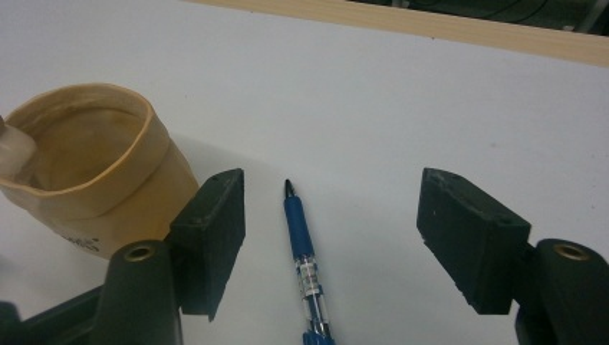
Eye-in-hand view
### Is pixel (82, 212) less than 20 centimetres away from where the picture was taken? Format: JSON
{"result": true}

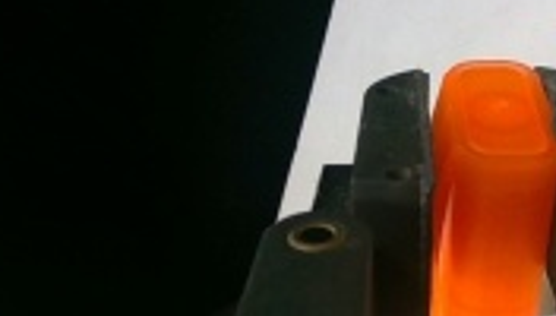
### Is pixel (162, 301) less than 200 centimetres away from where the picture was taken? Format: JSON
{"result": true}

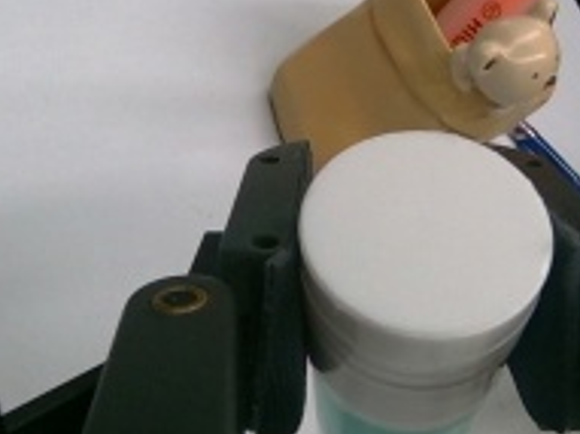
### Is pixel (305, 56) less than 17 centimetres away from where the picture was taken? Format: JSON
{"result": false}

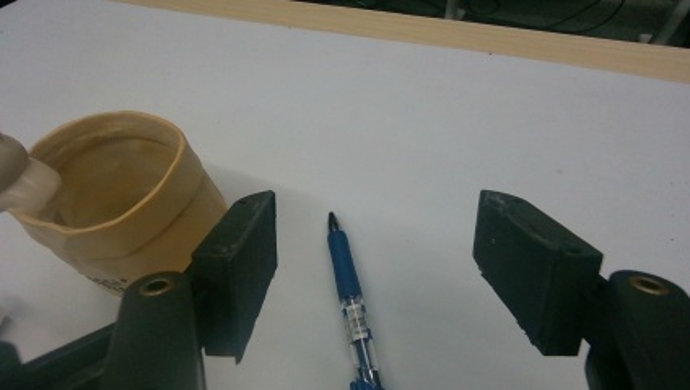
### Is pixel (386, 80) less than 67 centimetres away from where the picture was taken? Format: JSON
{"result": true}

